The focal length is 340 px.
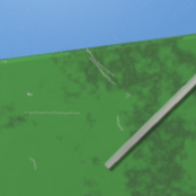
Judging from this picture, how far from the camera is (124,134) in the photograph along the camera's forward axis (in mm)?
214

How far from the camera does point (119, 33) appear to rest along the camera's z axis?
983 mm

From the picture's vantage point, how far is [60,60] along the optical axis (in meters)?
0.207

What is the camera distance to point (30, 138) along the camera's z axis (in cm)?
21.7
